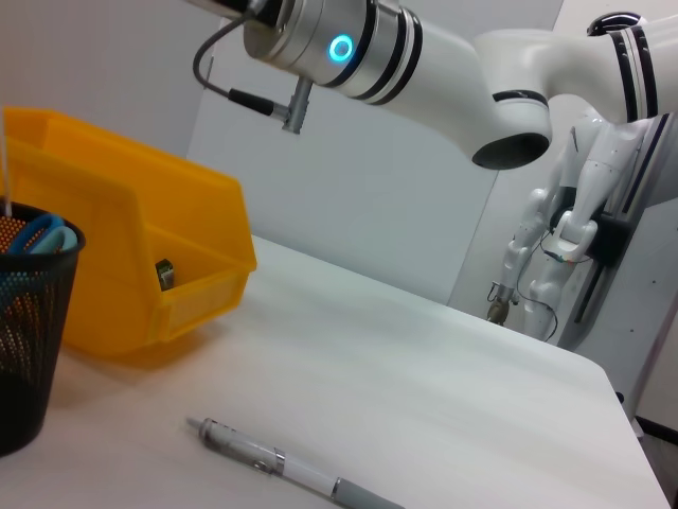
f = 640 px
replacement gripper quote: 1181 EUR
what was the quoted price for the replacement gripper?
The replacement gripper was quoted at 1181 EUR.
What's the camera's distance to the point at column 264, row 301? (Unit: m)
0.626
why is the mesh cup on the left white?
It isn't, the mesh cup is black.
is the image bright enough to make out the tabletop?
Yes, the scene is well lit and the tabletop is easy to see.
how far between the holder at column 27, row 349 and the yellow bin at column 127, row 276
(Unit: m)
0.103
Tell me how much more distant the yellow bin at column 127, row 276 is than the holder at column 27, row 349. (Unit: m)
0.097
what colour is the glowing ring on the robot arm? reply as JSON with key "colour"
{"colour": "cyan"}
